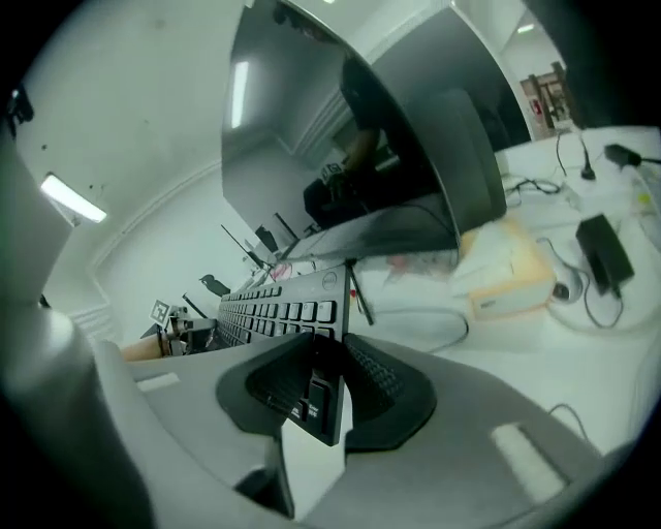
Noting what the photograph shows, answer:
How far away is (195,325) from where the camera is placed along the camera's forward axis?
290 mm

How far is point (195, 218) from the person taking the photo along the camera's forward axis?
2356 millimetres

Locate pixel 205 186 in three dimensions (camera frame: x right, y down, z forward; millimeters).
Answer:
(-2515, -1485, 2436)

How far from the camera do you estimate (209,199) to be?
2.50m

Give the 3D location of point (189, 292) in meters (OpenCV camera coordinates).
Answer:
(-2.570, 0.583, 2.228)

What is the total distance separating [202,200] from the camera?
7.965ft

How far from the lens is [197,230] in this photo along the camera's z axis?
2378mm

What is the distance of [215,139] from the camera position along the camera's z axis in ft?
7.68

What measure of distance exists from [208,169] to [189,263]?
177.5cm

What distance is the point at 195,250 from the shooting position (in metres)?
2.35

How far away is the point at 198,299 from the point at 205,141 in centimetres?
311.9

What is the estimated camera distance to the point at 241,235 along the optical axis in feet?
9.35

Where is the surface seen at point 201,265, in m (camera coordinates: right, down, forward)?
(-2.390, 0.077, 2.404)

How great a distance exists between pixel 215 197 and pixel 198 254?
1.16m

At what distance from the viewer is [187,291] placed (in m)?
2.21
